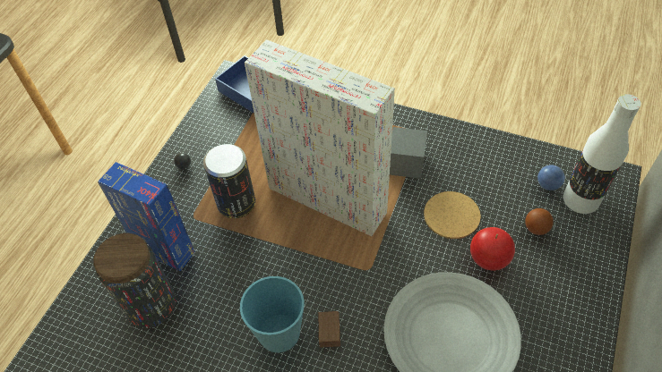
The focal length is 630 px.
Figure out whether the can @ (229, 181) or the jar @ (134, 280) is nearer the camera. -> The jar.
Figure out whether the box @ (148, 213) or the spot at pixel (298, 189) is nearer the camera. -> The box @ (148, 213).
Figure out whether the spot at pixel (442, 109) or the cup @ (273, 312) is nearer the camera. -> The cup @ (273, 312).
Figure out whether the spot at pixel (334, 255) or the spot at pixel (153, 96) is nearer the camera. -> The spot at pixel (334, 255).
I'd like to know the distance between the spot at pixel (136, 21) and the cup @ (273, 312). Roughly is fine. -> Approx. 1856 mm.
